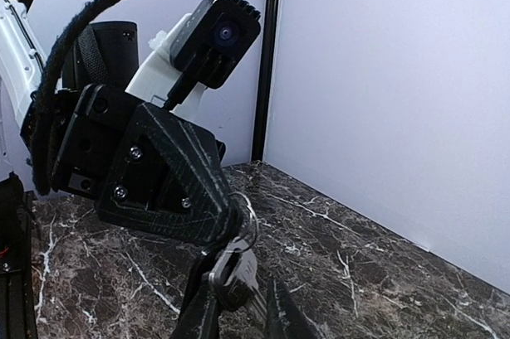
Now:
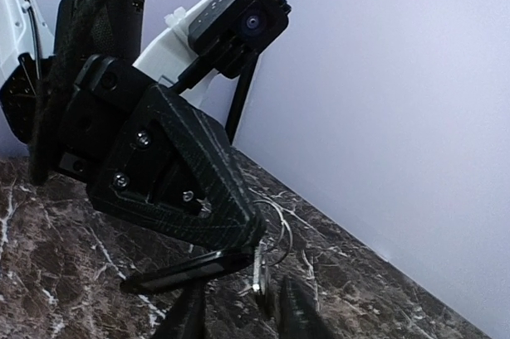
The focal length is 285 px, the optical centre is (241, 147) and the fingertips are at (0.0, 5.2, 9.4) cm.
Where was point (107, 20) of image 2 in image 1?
[98, 52]
